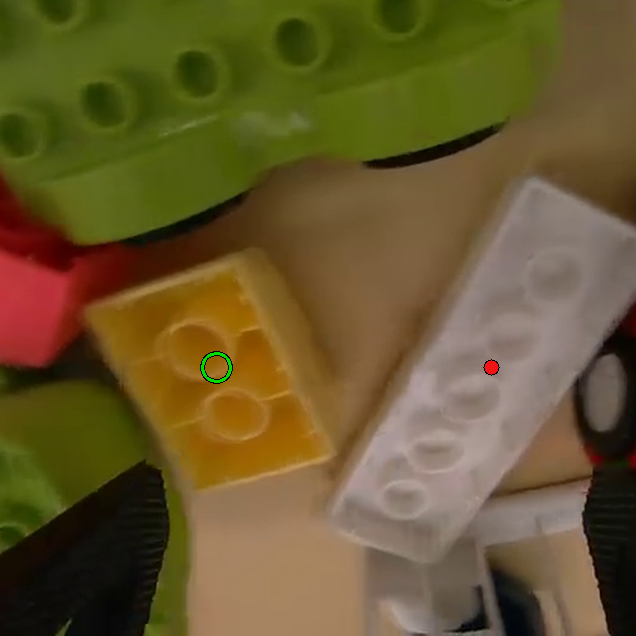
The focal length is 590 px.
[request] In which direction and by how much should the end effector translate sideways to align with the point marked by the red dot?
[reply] right by 2.4 centimetres
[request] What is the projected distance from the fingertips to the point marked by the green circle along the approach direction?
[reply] 2.6 centimetres
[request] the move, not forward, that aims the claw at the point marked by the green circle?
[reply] left by 3.2 centimetres and up by 0.6 centimetres
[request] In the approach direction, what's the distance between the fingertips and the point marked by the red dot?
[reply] 3.5 centimetres
